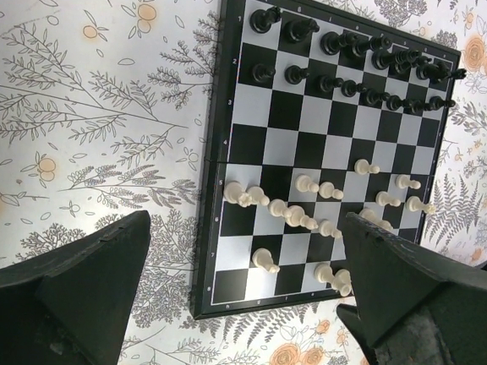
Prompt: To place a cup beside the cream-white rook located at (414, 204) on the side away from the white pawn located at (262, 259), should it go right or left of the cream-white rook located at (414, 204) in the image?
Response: Right.

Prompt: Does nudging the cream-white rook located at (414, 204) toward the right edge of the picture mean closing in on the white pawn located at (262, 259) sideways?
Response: No.

